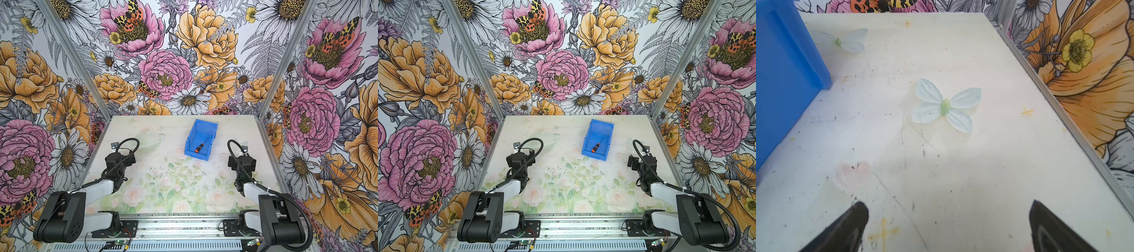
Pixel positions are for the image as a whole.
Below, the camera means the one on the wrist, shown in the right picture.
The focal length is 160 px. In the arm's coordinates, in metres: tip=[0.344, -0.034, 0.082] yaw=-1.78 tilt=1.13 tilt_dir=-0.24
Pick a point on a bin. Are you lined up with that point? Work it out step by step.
Bin: at (764, 82)
Spot straight below the gripper: (940, 225)
Offset right in the image ≈ -0.174 m
Offset up in the image ≈ 0.103 m
Image right, in the arm's axes = (cos(yaw), sin(yaw)) = (cos(-1.78), sin(-1.78)) = (-0.208, -0.978)
Image up, in the arm's axes = (-sin(yaw), cos(yaw)) = (0.978, -0.208)
Move = offset right × image right + offset up × image up = -0.174 × (-0.208, -0.978) + 0.103 × (0.978, -0.208) = (0.137, 0.149) m
Target = tip + move = (0.344, -0.034) + (0.137, 0.149) = (0.481, 0.115) m
Distance to move = √(0.137² + 0.149²) = 0.202 m
Lined up (within 0.02 m)? 0.202 ≥ 0.02, so no
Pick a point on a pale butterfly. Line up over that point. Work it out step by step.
Pale butterfly: at (945, 107)
Spot straight below the gripper: (940, 225)
Offset right in the image ≈ 0.005 m
Offset up in the image ≈ 0.133 m
Image right, in the arm's axes = (cos(yaw), sin(yaw)) = (cos(-1.78), sin(-1.78)) = (-0.208, -0.978)
Image up, in the arm's axes = (-sin(yaw), cos(yaw)) = (0.978, -0.208)
Move = offset right × image right + offset up × image up = 0.005 × (-0.208, -0.978) + 0.133 × (0.978, -0.208) = (0.129, -0.033) m
Target = tip + move = (0.344, -0.034) + (0.129, -0.033) = (0.473, -0.067) m
Distance to move = √(0.129² + (-0.033)²) = 0.133 m
Lined up already (within 0.02 m)? 0.133 ≥ 0.02, so no
